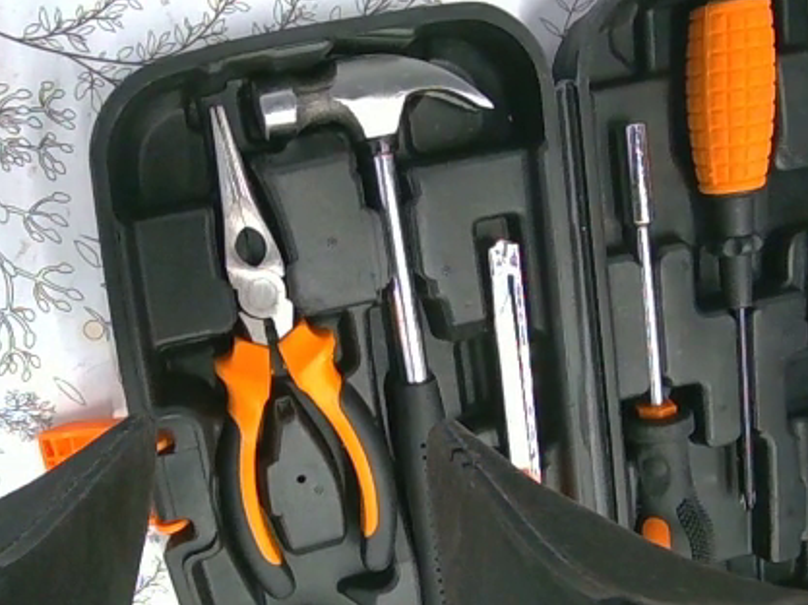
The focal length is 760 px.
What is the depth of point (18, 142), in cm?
23.7
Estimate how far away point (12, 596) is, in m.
0.077
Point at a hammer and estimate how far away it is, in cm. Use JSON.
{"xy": [365, 92], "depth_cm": 22.8}
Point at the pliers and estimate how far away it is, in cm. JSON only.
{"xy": [305, 348], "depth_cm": 23.9}
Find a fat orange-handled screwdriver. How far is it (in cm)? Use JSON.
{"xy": [731, 49], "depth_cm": 24.0}
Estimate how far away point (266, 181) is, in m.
0.228
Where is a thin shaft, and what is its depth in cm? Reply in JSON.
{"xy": [407, 324], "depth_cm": 24.8}
